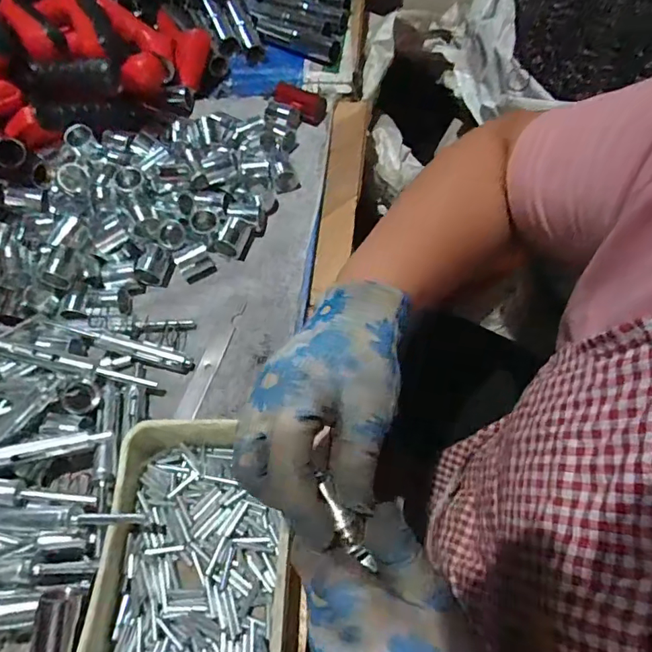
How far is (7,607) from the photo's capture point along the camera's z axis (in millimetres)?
344

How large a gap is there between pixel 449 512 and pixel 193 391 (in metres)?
0.270

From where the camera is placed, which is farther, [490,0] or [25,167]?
[490,0]

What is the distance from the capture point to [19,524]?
36.7 cm

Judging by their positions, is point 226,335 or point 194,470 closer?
point 194,470

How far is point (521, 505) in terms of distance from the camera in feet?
0.987

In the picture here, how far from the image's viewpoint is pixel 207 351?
1.539 feet

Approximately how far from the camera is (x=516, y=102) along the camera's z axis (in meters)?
0.586

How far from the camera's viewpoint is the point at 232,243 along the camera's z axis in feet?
1.643

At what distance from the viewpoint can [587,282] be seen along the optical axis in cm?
30.2

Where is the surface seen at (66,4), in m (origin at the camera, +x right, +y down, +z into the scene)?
(-0.295, -0.365, 0.567)

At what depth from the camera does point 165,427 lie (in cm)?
39.5

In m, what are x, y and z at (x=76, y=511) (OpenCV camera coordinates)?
(-0.184, 0.136, 0.368)

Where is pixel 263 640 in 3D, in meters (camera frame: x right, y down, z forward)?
(-0.043, 0.217, 0.345)

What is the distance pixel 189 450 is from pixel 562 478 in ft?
0.924

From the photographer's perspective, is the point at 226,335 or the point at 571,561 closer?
the point at 571,561

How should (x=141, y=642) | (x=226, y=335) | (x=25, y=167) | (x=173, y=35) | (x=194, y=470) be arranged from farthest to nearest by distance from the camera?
1. (x=173, y=35)
2. (x=25, y=167)
3. (x=226, y=335)
4. (x=194, y=470)
5. (x=141, y=642)

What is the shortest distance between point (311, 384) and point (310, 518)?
6.3 centimetres

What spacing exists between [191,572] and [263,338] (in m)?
0.202

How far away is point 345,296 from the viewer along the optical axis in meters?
0.288

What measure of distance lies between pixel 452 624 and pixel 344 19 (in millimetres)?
724

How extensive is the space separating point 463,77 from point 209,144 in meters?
0.381

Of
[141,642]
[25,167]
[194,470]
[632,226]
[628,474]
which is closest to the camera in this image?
[628,474]
